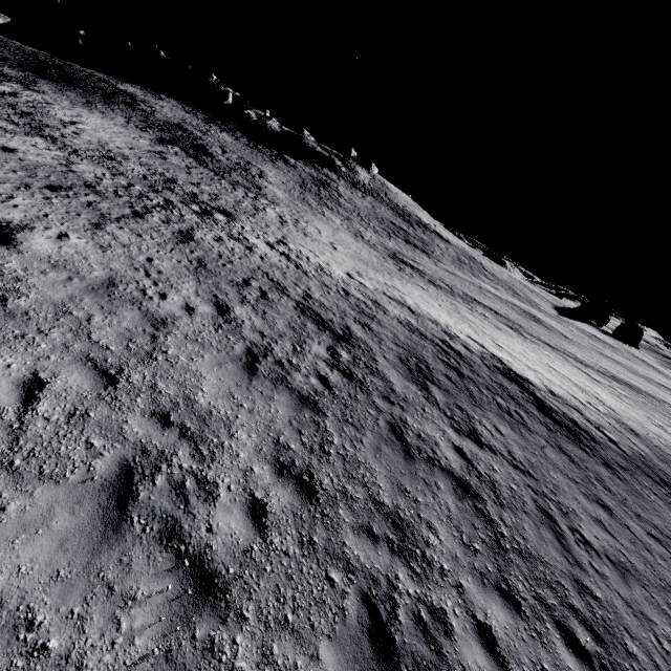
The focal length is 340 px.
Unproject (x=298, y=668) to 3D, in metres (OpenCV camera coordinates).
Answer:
(-0.45, 3.98, 4.01)

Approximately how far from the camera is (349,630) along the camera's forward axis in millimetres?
4551

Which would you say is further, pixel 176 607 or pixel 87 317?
pixel 87 317

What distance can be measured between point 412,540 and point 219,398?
456 centimetres

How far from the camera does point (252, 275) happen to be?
1323 centimetres

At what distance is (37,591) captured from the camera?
3588mm

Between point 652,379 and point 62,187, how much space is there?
57.7 meters

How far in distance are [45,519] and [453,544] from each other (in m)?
6.48

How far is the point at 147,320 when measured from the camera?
312 inches

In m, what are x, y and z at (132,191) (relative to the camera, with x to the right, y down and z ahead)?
(-10.17, -7.22, 16.81)

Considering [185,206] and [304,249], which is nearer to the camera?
[185,206]

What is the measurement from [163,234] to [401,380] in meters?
10.6

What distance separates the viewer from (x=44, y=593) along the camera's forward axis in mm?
3600

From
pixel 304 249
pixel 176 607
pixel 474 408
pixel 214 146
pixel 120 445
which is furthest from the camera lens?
pixel 214 146

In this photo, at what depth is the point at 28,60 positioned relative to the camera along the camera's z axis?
40.6m

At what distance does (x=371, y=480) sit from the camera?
6824 mm

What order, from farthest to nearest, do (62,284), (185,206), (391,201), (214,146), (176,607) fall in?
(391,201)
(214,146)
(185,206)
(62,284)
(176,607)

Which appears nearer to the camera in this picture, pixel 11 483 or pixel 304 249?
pixel 11 483

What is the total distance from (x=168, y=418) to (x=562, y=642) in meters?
7.83

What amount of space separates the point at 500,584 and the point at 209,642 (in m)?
5.13

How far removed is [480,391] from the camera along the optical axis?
41.9 ft

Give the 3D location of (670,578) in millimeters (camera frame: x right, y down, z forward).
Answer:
(8151, 5906, 8164)

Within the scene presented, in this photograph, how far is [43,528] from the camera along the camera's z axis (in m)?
4.01
